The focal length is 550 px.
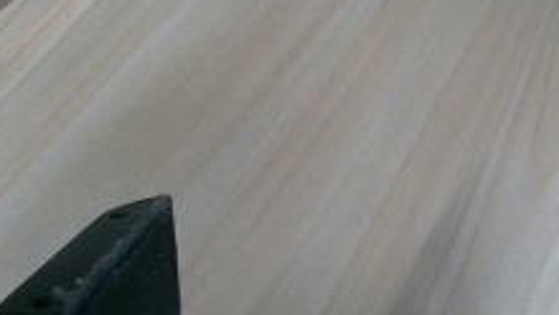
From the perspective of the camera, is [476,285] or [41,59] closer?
[476,285]

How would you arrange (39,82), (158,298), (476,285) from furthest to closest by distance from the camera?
(39,82) > (476,285) > (158,298)

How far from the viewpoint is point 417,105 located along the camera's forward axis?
6.35 inches

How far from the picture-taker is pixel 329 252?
0.459 feet

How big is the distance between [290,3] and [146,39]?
45 mm

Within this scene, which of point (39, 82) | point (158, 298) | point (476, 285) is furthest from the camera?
point (39, 82)

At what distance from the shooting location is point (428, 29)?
0.573 feet

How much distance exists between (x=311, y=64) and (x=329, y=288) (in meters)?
0.07

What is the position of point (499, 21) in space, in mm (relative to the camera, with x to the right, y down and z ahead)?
(73, -45, 178)

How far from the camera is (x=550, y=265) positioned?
0.459ft

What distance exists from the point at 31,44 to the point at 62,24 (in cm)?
1.0

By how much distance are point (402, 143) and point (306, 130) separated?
1.09 inches

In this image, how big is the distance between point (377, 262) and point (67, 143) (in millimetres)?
86

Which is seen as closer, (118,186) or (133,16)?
(118,186)

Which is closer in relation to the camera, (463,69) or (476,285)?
(476,285)

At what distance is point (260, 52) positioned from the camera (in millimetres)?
168

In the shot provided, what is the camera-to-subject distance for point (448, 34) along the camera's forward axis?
0.571 feet

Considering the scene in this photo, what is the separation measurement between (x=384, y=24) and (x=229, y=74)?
5.2cm

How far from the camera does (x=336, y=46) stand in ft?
0.56

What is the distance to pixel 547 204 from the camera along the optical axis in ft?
0.49

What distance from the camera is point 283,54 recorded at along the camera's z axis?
0.549ft

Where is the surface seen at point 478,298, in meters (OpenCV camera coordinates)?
(0.051, 0.036, 0.135)

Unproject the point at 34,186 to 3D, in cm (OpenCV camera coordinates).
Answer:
(-6.1, 0.8, 14.5)
